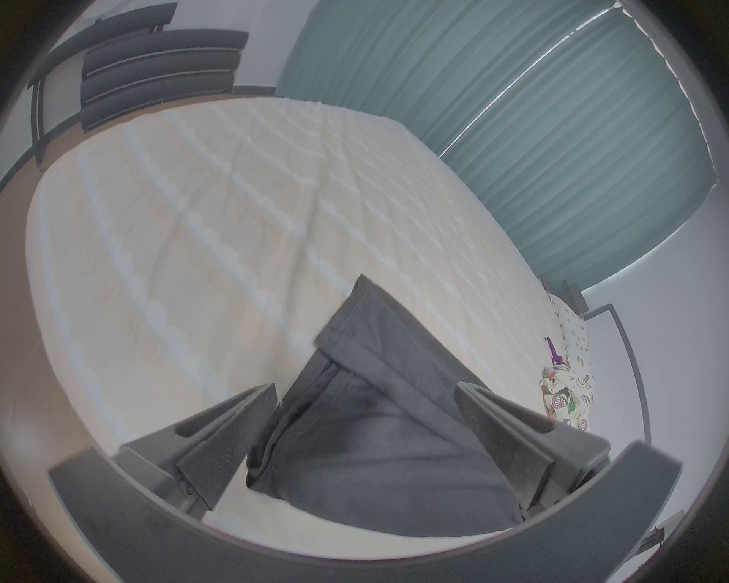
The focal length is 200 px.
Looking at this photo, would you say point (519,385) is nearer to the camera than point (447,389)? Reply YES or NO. NO.
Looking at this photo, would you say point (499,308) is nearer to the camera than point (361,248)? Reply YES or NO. NO.
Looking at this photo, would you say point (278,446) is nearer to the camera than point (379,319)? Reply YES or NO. YES.
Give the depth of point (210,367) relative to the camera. ~11.3 centimeters.
